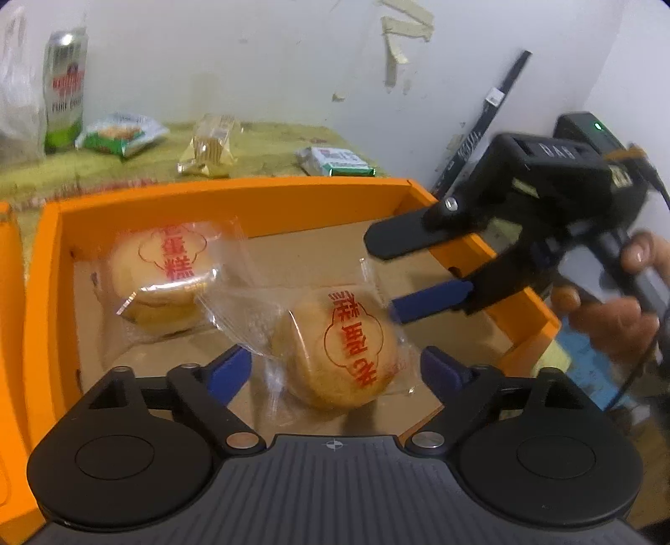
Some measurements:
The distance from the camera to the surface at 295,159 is 426mm.
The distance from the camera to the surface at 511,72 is 709mm.
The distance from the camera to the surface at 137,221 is 195mm.
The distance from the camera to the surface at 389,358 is 156mm.
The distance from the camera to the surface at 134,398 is 70mm.
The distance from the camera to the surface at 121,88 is 314mm.
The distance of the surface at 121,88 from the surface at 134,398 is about 460mm.
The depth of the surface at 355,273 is 281mm.
